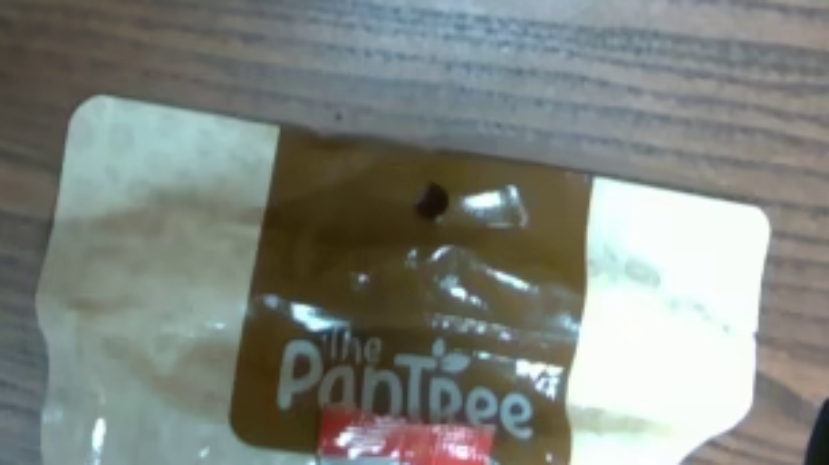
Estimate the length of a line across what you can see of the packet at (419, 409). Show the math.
True size ~ 14.0 cm
Opposite edges: (49, 351), (686, 452)
Apparent size = sqrt((686 - 49)**2 + (452 - 351)**2) = 645 px
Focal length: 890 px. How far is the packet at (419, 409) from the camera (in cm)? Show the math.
Distance from the camera = focal length * true size / apparent size = 890 * 14.0 / 645 = 19.3 cm
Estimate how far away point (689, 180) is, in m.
0.20
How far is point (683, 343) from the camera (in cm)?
19.2
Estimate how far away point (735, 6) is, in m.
0.19
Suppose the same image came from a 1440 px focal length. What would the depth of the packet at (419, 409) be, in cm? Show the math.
Distance from the camera = focal length * true size / apparent size = 1440 * 14.0 / 645 = 31.3 cm
